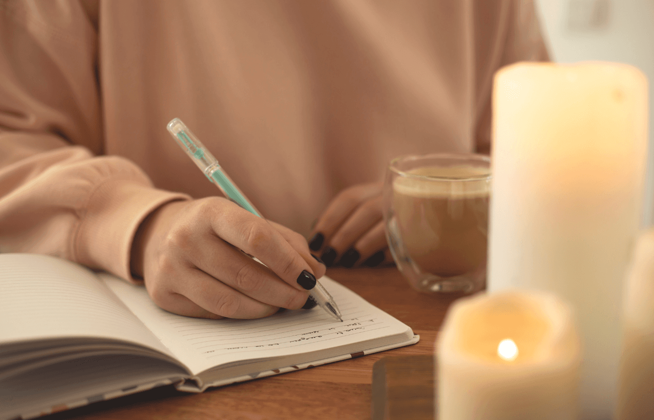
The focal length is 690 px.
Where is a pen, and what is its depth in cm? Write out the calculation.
Position in the image: (234, 194)
Endpoints: (171, 122), (342, 320)
Span in pixels = √((342 - 171)² + (320 - 122)²) = 262 px
Real span ≈ 15.2 cm
Distance = focal length · real span / span in pixels = 690 · 15.2 / 262 = 40.0 cm
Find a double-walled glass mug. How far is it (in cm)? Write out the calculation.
Position in the image: (439, 220)
Endpoints: (432, 155), (445, 290)
Span in pixels = √((445 - 432)² + (290 - 155)²) = 136 px
Real span ≈ 8.0 cm
Distance = focal length · real span / span in pixels = 690 · 8.0 / 136 = 40.6 cm
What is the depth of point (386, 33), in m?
0.58
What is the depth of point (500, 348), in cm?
23.5
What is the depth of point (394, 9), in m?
0.58
